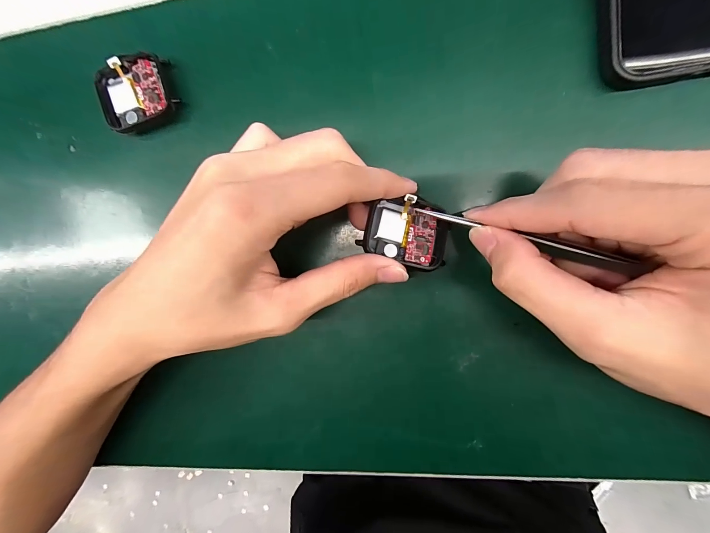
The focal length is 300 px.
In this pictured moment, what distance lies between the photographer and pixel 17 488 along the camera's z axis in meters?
0.166

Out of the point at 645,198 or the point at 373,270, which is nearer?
the point at 645,198

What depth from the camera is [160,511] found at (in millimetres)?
1184

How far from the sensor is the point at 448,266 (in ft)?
0.577

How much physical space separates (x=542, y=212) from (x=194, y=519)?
1.552 meters

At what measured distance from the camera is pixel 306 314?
14.3cm

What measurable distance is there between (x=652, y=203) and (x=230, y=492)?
56.05 inches

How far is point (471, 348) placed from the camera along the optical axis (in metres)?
0.175

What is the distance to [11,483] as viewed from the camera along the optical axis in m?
0.161

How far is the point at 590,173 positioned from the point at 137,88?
0.236 m

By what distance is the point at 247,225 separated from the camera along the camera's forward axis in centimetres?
11.0

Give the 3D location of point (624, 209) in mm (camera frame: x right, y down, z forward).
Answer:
(90, -19, 100)

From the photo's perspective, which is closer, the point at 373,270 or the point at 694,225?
the point at 694,225

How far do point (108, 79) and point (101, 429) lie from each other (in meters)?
0.214

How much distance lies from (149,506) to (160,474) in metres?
0.117

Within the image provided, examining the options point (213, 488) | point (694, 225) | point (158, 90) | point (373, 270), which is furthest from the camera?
point (213, 488)

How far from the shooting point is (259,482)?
43.43 inches

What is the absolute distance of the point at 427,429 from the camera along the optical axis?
0.189 meters

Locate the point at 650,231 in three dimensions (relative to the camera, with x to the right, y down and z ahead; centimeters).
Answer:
(9.6, -1.1, 9.7)

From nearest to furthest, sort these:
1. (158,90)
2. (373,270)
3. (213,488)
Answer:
(373,270), (158,90), (213,488)

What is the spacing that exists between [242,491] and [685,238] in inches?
54.57

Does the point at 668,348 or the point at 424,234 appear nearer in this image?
the point at 668,348

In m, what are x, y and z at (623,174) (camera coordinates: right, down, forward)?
(0.098, -0.034, 0.109)
